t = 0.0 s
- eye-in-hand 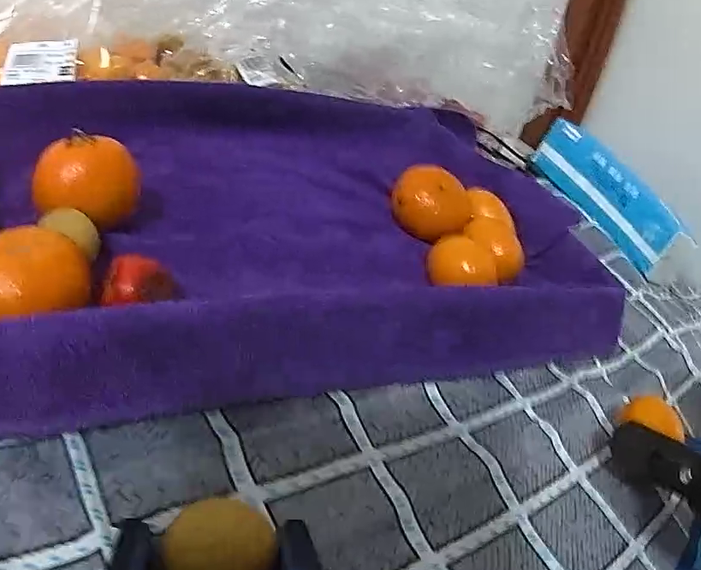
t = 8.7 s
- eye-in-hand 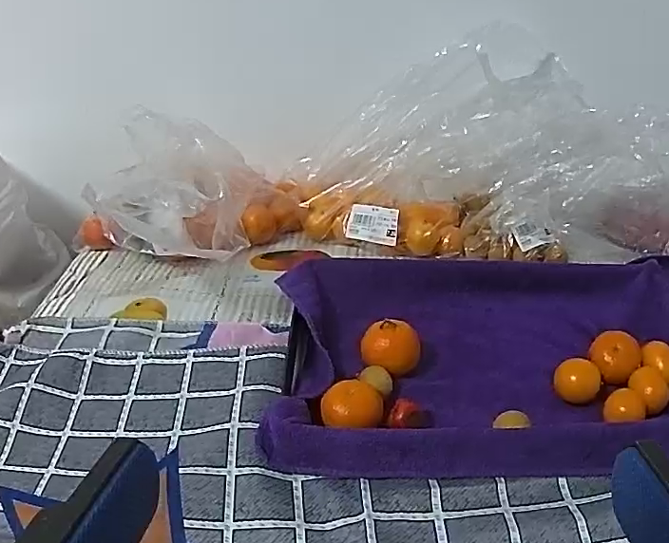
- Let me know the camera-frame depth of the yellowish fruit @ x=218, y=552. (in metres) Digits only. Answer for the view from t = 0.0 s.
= 0.095
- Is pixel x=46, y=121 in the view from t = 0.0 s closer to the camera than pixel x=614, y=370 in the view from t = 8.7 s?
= yes
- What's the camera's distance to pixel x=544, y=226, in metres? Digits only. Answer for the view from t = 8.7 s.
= 0.557
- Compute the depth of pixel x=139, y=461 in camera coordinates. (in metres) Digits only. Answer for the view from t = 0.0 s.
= 0.124
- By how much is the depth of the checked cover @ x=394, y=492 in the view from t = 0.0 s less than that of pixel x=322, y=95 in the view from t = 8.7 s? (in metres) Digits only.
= 0.481
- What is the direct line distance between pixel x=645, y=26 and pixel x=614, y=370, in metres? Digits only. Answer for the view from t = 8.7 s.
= 0.423
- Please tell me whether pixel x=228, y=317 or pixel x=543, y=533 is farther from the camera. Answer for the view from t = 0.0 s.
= pixel x=543, y=533
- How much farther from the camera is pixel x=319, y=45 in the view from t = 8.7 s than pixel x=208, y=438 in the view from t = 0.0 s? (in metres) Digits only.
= 0.465
